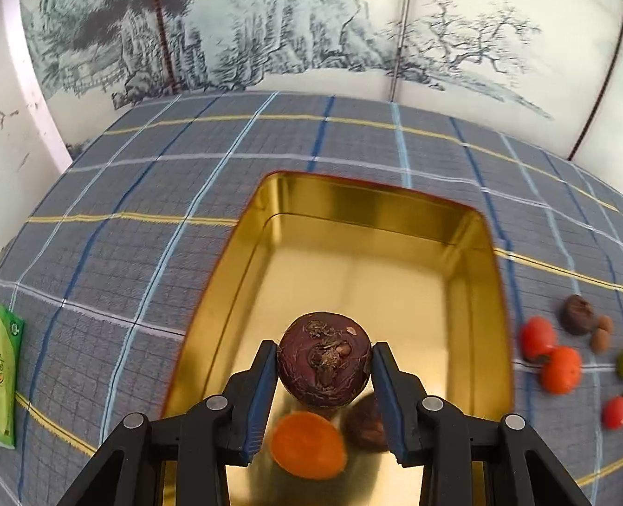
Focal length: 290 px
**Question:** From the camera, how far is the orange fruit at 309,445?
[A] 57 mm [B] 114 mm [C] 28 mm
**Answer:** [B] 114 mm

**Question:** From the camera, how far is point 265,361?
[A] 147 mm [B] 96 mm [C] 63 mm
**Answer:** [B] 96 mm

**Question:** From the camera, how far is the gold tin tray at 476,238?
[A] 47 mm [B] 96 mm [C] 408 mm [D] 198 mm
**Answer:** [D] 198 mm

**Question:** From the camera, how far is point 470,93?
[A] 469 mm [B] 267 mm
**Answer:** [A] 469 mm

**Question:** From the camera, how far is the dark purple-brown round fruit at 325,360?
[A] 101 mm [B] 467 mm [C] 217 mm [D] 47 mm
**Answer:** [A] 101 mm

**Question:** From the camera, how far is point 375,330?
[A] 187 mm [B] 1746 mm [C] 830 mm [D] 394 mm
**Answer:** [A] 187 mm

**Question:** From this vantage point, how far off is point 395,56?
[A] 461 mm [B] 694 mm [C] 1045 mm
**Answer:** [A] 461 mm

